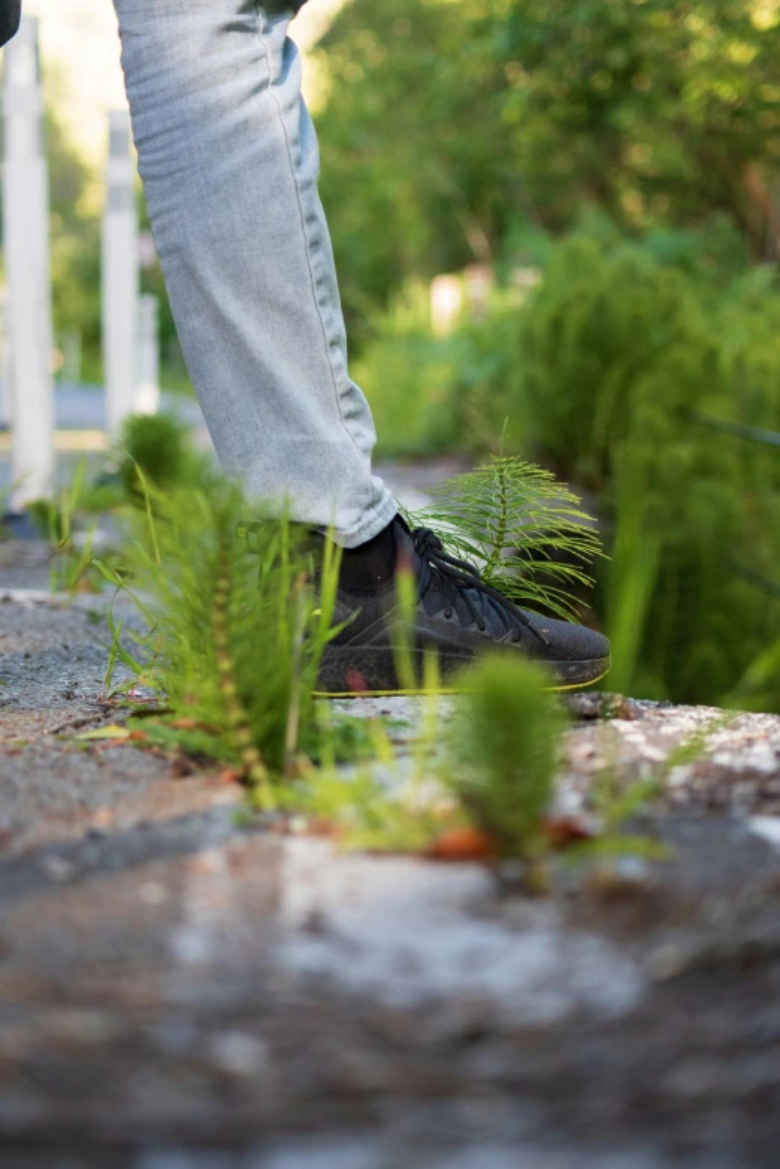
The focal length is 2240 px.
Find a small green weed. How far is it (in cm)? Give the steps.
Pixel: (507, 758)
Endpoints: (504, 657), (531, 887)
Span in pixels = √((531 − 504)² + (887 − 657)²) = 232 px
Actual span ≈ 17.2 cm
Distance = focal length × actual span / span in pixels = 2240 × 17.2 / 232 = 166.1 cm
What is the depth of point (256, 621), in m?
1.924
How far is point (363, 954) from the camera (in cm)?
157.4
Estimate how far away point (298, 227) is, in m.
2.147
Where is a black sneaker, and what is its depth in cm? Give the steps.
Pixel: (441, 622)
Endpoints: (336, 607), (608, 646)
Span in pixels = √((608 − 336)² + (646 − 607)²) = 275 px
Actual span ≈ 27.4 cm
Distance = focal length × actual span / span in pixels = 2240 × 27.4 / 275 = 223.2 cm
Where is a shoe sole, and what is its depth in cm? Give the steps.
Pixel: (383, 668)
Endpoints: (320, 674), (607, 671)
Span in pixels = √((607 − 320)² + (674 − 671)²) = 287 px
Actual span ≈ 28.2 cm
Distance = focal length × actual span / span in pixels = 2240 × 28.2 / 287 = 220.1 cm
